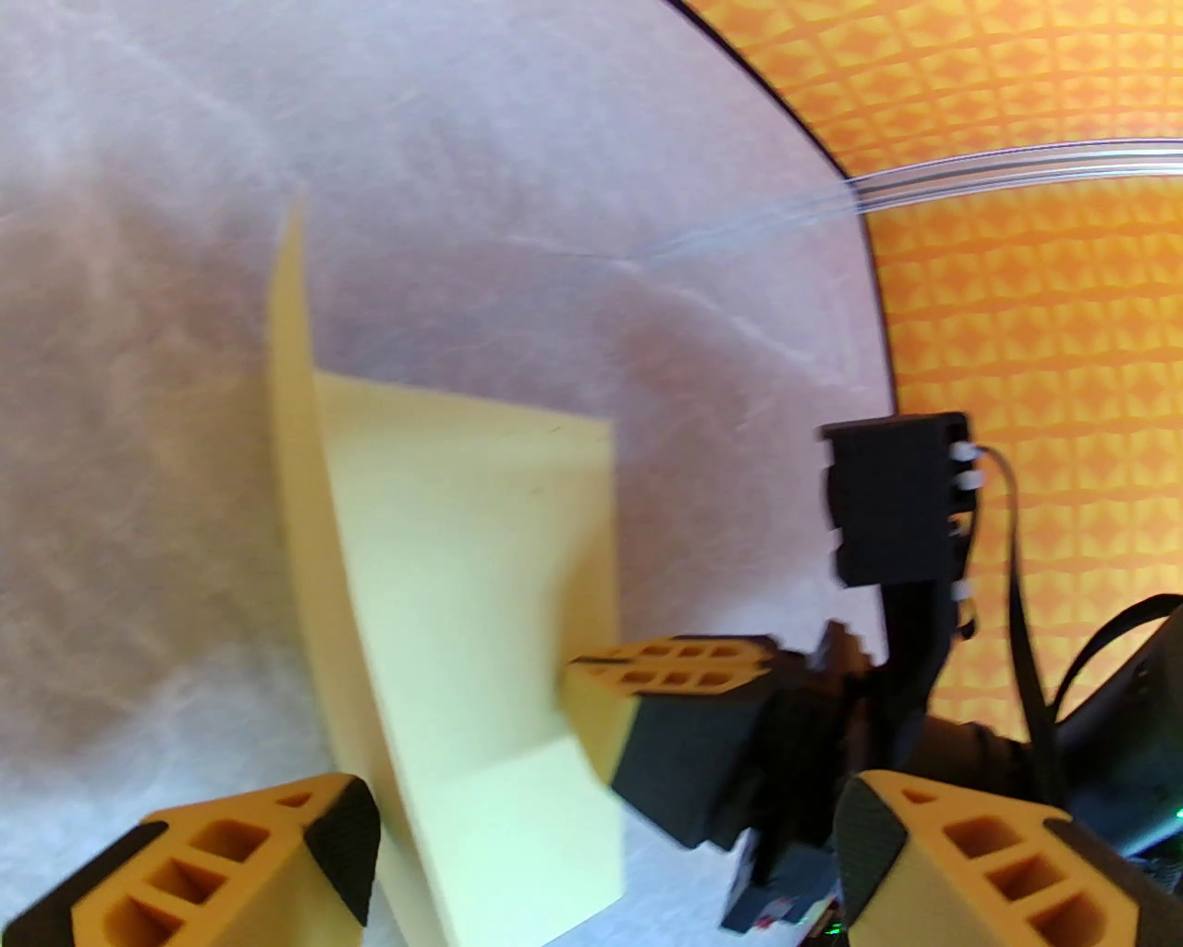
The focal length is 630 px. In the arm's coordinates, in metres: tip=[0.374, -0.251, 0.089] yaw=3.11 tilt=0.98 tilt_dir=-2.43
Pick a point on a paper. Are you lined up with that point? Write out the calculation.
Paper: at (449, 527)
Going straight down, the gripper lands at: (329, 704)
Offset right in the image ≈ 0.037 m
Offset up in the image ≈ 0.048 m
Image right, in the arm's axes = (cos(yaw), sin(yaw)) = (cos(3.11), sin(3.11)) = (-1.000, 0.032)
Image up, in the arm's axes = (-sin(yaw), cos(yaw)) = (-0.032, -1.000)
Move = offset right × image right + offset up × image up = 0.037 × (-1.000, 0.032) + 0.048 × (-0.032, -1.000) = (-0.039, -0.047) m
Goal = tip + move = (0.374, -0.251) + (-0.039, -0.047) = (0.335, -0.298) m
Distance to move = √((-0.039)² + (-0.047)²) = 0.061 m
Lined up (within 0.02 m)? 0.061 ≥ 0.02, so no
